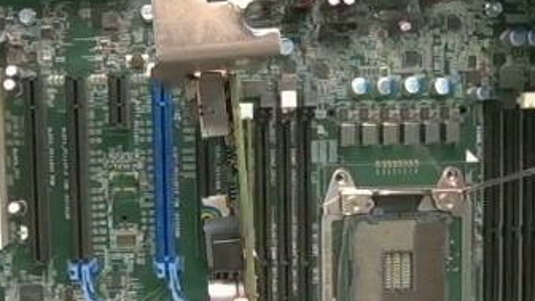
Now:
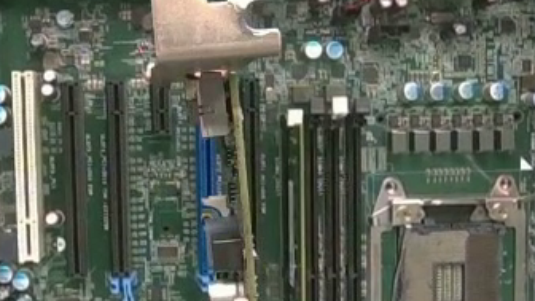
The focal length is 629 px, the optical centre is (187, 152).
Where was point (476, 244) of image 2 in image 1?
[424, 233]
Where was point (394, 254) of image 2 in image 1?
[344, 242]
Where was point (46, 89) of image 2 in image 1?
[9, 84]
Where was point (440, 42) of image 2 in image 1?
[388, 38]
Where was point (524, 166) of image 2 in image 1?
[470, 158]
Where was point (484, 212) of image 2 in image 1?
[431, 202]
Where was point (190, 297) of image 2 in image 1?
[148, 283]
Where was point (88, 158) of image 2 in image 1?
[49, 150]
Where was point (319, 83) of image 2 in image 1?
[271, 78]
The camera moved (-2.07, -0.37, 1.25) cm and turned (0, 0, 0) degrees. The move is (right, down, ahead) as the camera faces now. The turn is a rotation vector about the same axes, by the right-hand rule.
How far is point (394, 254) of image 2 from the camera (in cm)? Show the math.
Match in image 1: (344, 242)
Lens distortion: small
With the camera's turn undone = (344, 242) rotated by (0, 0, 0) degrees = (344, 242)
Parallax in x = 344 − 394 = -50 px
Pixels from centre = 344 − 187 = 157 px
Depth = (focal length × move right − pixels from centre × move ahead) ÷ parallax = (629 × (-2.07) − 157 × 1.25) ÷ (-50) = (-1302.03 − 196.25) ÷ (-50) = -1498.28 ÷ (-50) = 30.0 cm
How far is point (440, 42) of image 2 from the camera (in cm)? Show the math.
Match in image 1: (388, 38)
Lens distortion: small
With the camera's turn undone = (388, 38) rotated by (0, 0, 0) degrees = (388, 38)
Parallax in x = 388 − 440 = -52 px
Pixels from centre = 388 − 187 = 201 px
Depth = (focal length × move right − pixels from centre × move ahead) ÷ parallax = (629 × (-2.07) − 201 × 1.25) ÷ (-52) = (-1302.03 − 251.25) ÷ (-52) = -1553.28 ÷ (-52) = 29.9 cm
